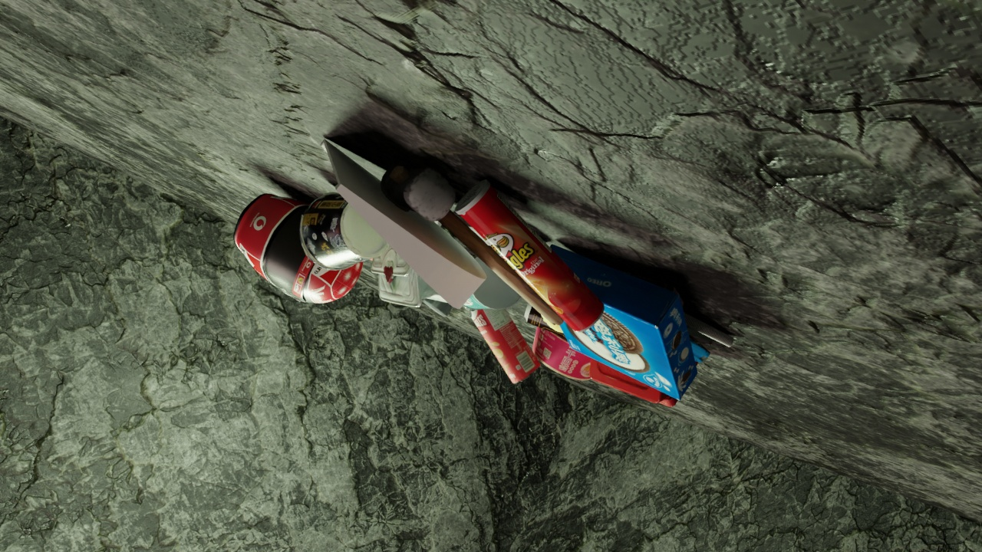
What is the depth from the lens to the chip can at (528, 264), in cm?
83.8
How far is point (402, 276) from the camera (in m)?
1.183
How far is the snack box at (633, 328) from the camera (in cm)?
98.8
